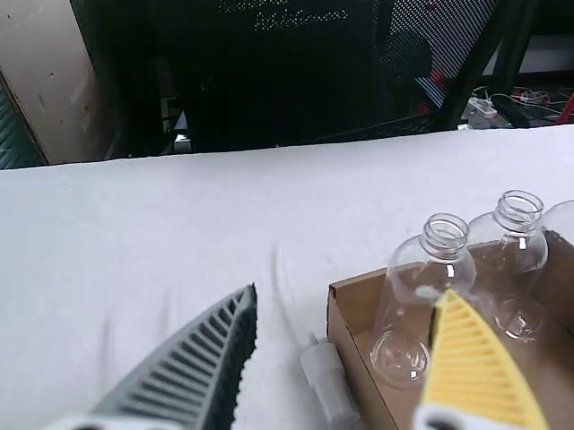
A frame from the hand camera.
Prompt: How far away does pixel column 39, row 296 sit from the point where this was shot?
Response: 29.0 cm.

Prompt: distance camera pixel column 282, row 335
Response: 25.9 cm.

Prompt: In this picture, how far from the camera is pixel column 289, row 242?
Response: 31.7 cm.

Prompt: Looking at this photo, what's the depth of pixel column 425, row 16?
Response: 49.4 cm.

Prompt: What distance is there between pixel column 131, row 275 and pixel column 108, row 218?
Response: 7.5 cm.

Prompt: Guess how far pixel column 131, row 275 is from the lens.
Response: 30.0 cm.

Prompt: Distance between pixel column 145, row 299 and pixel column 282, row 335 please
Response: 10.1 cm.

